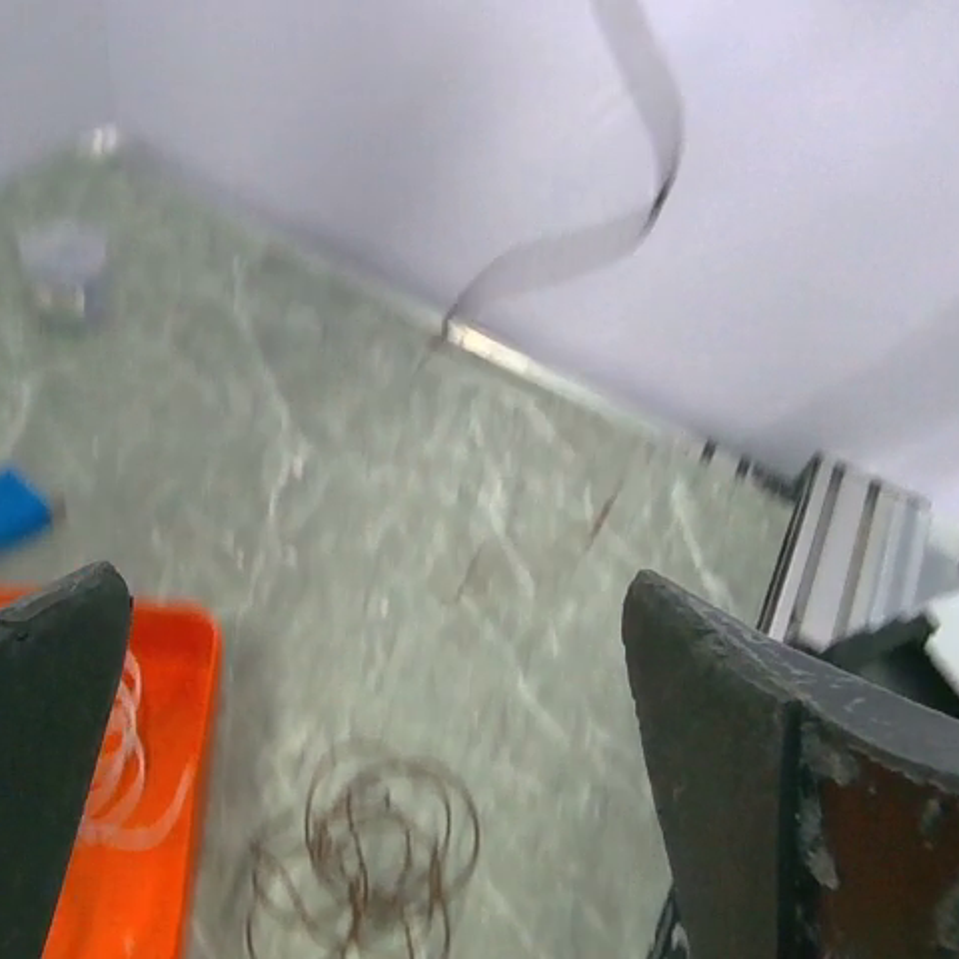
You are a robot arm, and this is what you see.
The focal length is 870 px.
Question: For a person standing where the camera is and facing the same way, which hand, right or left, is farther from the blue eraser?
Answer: Right

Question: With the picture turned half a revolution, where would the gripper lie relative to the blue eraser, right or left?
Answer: Left

